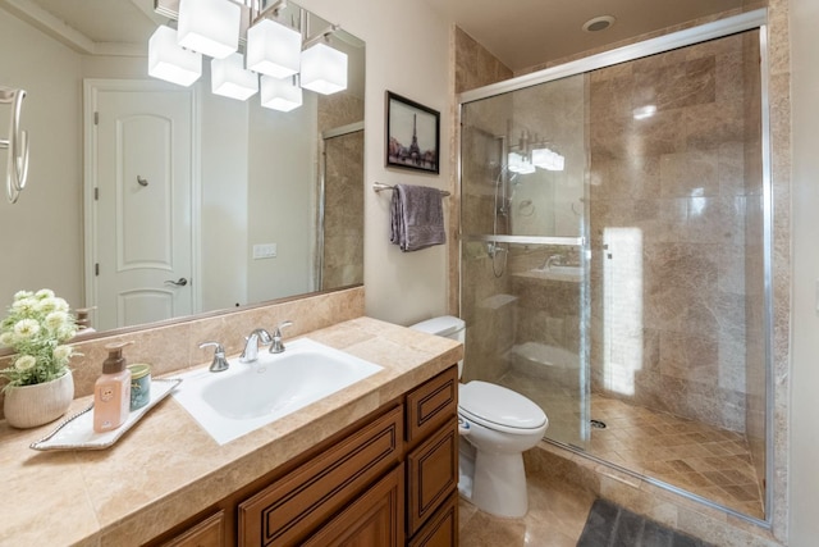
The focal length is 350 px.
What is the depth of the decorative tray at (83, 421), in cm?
68.0
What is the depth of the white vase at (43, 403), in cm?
74.0
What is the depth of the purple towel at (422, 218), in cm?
176.9
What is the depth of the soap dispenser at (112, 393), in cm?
71.1
